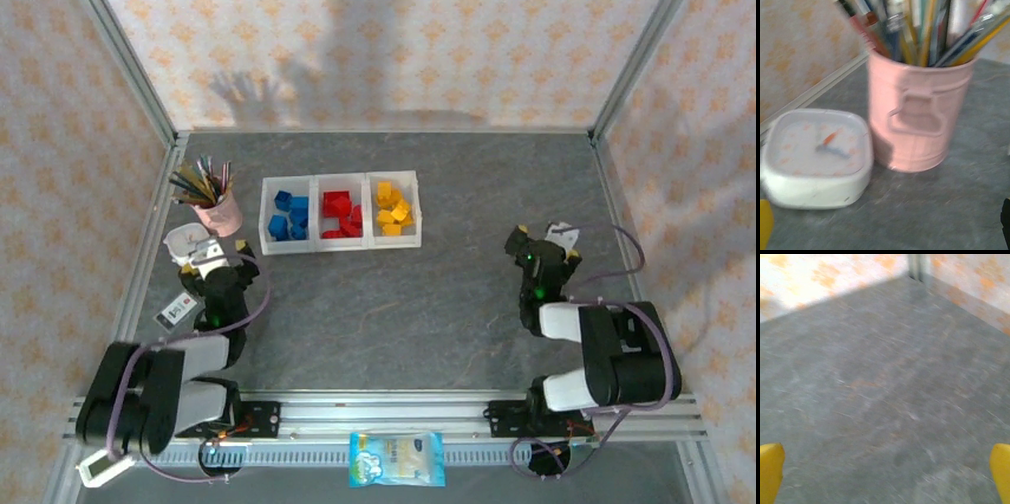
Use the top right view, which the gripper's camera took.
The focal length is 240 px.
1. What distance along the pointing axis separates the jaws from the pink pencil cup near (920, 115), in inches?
4.3 inches
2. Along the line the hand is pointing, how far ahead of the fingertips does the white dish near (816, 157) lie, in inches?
3.8 inches
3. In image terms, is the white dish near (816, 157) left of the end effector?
Yes
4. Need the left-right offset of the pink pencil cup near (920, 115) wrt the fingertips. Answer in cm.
Right: 2.9 centimetres
